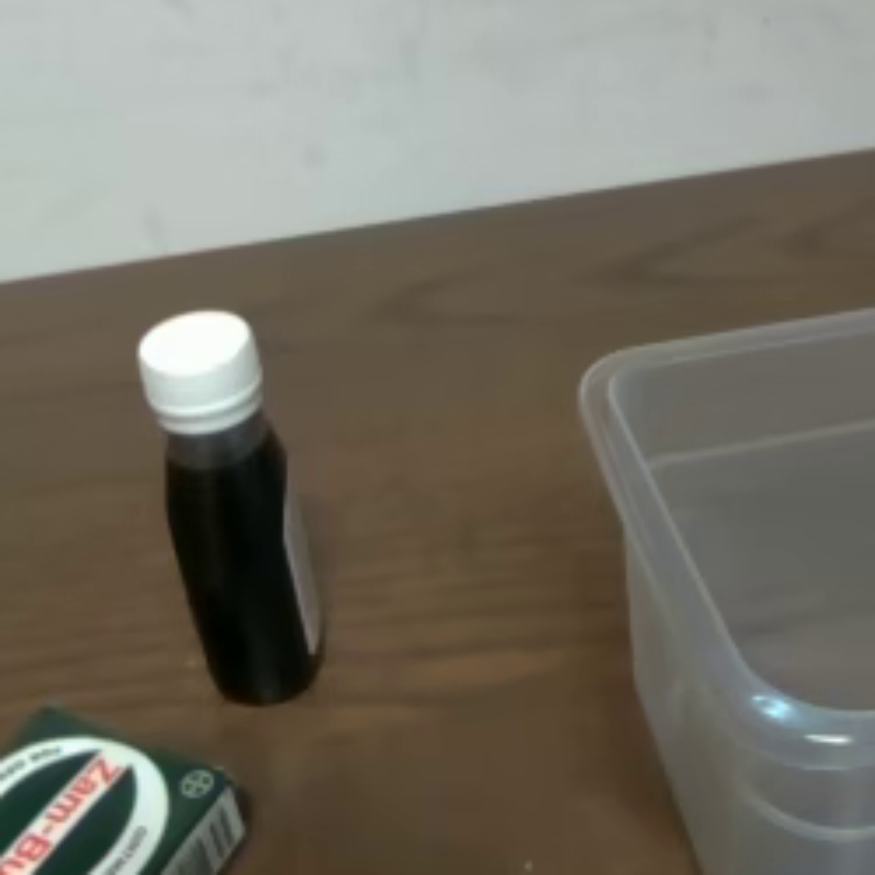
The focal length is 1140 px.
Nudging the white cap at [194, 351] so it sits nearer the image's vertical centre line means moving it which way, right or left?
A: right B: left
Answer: A
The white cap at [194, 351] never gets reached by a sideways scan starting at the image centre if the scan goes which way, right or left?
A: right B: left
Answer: A
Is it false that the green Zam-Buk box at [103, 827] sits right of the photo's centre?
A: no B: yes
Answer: B
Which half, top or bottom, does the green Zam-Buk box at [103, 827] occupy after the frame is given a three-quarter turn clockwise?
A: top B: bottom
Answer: B
